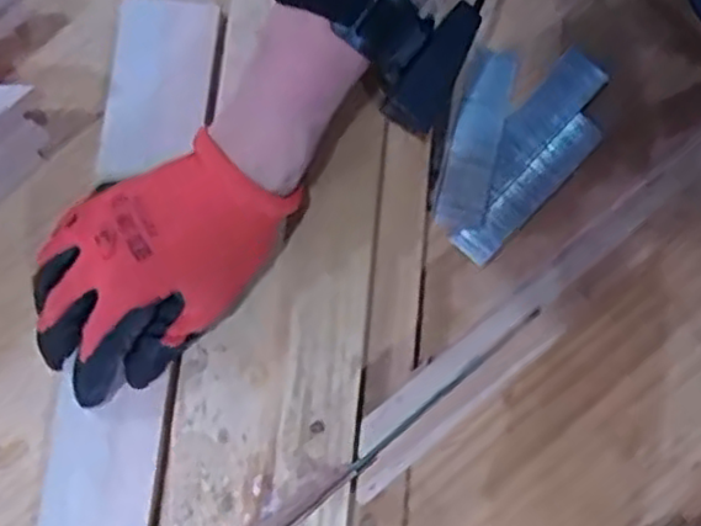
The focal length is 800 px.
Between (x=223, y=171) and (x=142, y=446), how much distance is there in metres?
0.163

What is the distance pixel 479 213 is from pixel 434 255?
0.038 meters

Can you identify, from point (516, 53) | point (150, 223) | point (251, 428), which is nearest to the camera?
point (150, 223)

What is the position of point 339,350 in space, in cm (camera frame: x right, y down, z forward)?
(-0.6, 4.7, 43.3)

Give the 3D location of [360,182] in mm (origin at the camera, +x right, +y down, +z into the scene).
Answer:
(6, -45, 455)

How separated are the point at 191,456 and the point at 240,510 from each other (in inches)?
1.58

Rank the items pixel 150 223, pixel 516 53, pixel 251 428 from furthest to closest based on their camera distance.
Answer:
pixel 516 53
pixel 251 428
pixel 150 223

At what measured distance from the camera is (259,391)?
1.476ft

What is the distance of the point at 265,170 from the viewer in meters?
0.415

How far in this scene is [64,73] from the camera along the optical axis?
52.5 centimetres

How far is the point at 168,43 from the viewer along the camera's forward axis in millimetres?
492

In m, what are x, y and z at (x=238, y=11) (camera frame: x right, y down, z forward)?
(-0.068, -0.153, 0.491)

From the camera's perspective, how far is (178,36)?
1.625ft

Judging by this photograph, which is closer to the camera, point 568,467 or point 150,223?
point 150,223

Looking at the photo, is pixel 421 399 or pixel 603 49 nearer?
pixel 421 399

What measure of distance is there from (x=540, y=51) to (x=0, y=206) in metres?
0.346

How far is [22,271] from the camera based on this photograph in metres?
0.486

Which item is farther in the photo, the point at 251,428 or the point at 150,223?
the point at 251,428

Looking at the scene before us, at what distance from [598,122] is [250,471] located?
296 mm

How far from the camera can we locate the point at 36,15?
19.91 inches

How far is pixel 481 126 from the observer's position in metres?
0.493

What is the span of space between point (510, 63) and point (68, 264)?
0.943ft

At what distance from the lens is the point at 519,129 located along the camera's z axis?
0.495m
